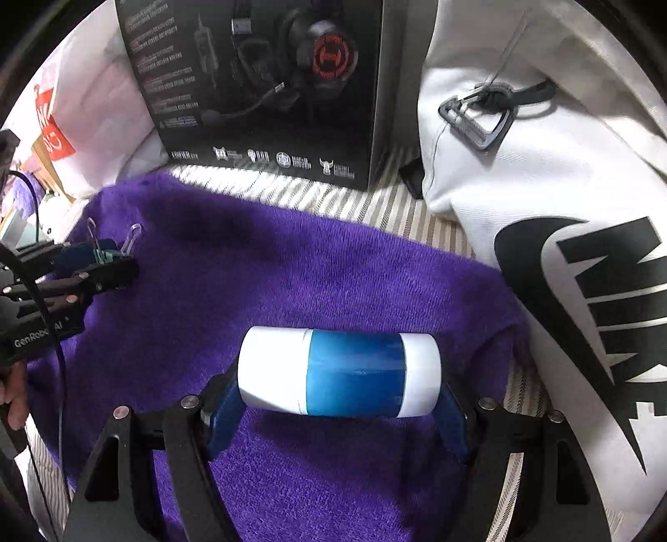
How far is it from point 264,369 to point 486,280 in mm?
98

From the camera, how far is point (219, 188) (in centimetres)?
18.7

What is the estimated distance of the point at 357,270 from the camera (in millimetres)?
120

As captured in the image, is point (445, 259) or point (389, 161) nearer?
point (445, 259)

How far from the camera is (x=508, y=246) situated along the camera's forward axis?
0.093 meters

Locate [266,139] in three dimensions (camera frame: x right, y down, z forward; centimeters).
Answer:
(-5.2, -10.4, 15.9)

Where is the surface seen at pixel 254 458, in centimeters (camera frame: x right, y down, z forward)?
(-4.0, 8.3, 9.7)

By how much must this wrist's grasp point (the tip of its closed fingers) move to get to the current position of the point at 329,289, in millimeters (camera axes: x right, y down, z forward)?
(-6, -33, 0)

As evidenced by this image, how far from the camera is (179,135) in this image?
0.170 meters

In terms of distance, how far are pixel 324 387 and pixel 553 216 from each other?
106 millimetres

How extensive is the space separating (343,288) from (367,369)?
0.165ft

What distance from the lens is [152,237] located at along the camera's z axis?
5.98 inches

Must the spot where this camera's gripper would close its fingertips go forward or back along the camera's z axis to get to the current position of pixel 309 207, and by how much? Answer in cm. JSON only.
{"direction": "forward", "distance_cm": 4.5}

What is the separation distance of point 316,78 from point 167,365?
0.182 m

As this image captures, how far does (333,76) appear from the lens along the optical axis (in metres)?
0.106

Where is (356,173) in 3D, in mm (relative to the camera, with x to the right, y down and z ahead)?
(12, -77, 166)

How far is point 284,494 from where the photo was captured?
0.089 m

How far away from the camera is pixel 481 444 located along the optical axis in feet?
0.176

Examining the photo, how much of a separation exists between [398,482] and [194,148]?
0.282 metres

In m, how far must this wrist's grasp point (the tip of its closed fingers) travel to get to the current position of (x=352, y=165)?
0.121

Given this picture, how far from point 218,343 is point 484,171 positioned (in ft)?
0.518

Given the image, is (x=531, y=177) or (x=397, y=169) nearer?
(x=531, y=177)

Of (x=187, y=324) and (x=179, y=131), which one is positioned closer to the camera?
(x=187, y=324)

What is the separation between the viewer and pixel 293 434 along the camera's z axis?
103 mm

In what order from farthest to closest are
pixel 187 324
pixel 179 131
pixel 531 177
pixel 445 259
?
pixel 179 131 > pixel 187 324 > pixel 445 259 > pixel 531 177

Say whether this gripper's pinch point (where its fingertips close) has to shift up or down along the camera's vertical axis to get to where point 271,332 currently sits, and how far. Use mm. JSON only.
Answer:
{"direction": "up", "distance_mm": 17}

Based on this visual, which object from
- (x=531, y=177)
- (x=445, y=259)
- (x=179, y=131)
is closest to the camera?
(x=531, y=177)
